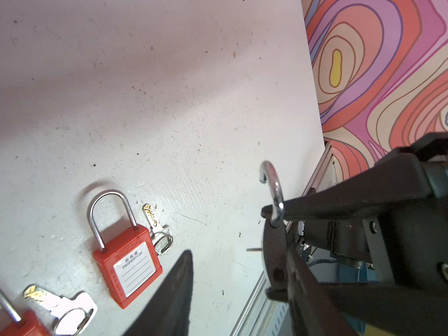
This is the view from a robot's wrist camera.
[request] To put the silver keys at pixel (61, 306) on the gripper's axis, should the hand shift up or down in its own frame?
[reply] down
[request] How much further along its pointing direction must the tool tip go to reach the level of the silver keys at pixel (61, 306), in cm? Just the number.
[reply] 2.8
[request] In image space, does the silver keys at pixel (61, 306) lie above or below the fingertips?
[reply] below
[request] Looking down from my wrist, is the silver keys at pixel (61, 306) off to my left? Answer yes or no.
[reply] yes
